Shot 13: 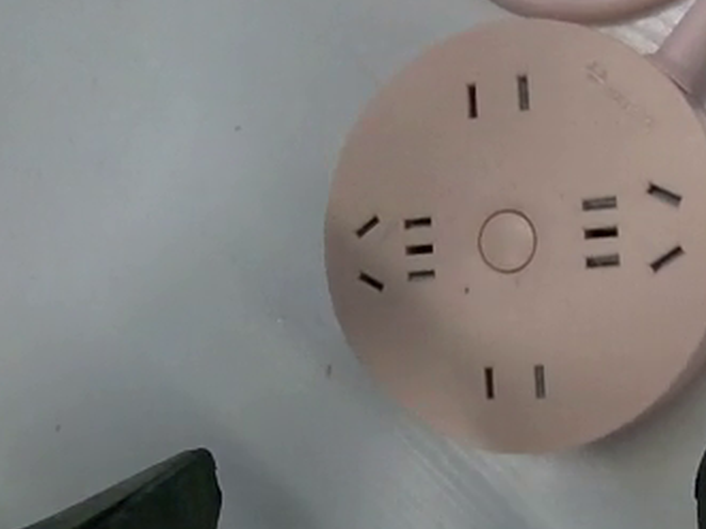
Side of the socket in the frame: right.
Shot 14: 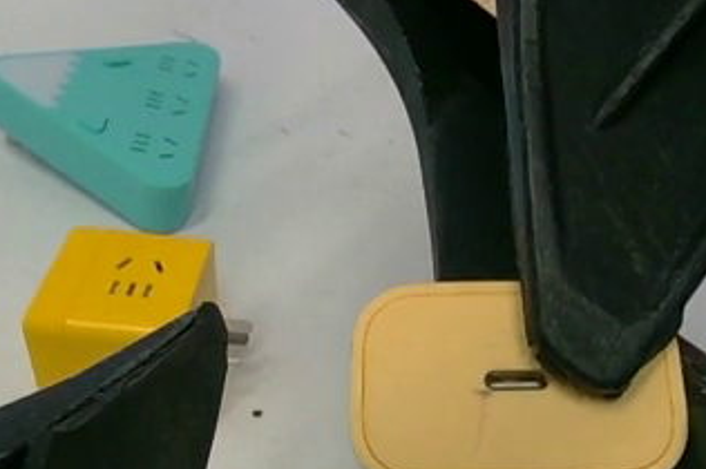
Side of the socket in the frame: left.
